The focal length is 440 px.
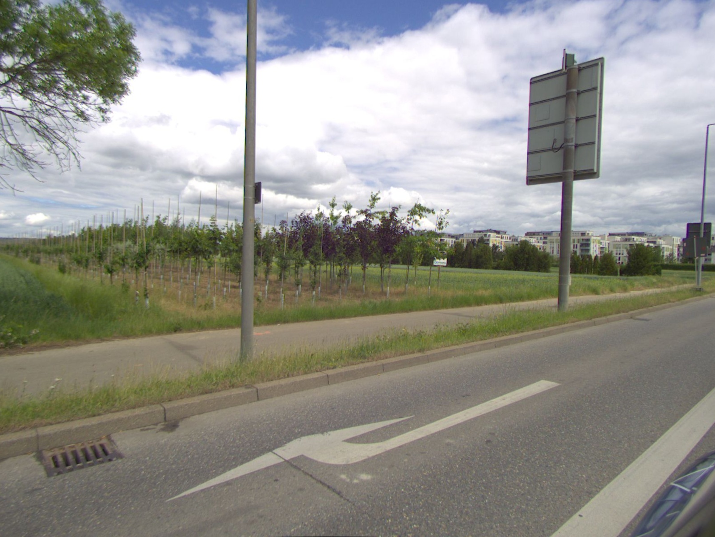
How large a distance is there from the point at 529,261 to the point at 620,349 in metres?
70.7

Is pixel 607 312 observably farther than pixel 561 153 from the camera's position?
No

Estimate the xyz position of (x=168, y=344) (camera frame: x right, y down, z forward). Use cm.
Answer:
(-418, 161, 957)

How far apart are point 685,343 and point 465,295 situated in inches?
500

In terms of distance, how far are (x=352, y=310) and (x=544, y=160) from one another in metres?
8.05

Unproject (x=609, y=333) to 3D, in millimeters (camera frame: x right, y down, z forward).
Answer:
(5541, 1380, 10219)

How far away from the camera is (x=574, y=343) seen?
8690 millimetres

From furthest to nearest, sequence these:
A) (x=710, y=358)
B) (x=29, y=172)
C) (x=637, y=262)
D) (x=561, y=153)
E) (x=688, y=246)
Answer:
(x=637, y=262)
(x=688, y=246)
(x=561, y=153)
(x=29, y=172)
(x=710, y=358)

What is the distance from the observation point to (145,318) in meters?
11.6

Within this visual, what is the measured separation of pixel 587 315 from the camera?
38.7 feet

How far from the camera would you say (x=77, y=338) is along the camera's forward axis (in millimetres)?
9633

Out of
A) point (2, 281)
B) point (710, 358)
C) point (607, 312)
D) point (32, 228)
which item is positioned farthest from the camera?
point (32, 228)

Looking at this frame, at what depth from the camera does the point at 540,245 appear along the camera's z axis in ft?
242

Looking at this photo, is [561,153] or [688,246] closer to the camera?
[561,153]

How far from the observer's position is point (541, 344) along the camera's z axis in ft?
28.0

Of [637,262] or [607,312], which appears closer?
[607,312]

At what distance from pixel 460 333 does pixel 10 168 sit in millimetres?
9109

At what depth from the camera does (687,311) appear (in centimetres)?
1521

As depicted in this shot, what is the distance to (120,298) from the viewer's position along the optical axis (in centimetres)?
1442

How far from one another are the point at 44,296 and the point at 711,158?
36806 millimetres

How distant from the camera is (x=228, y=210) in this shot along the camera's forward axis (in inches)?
825

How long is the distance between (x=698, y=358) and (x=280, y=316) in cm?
1011

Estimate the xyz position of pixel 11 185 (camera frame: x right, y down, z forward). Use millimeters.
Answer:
(-6974, -1613, 8483)
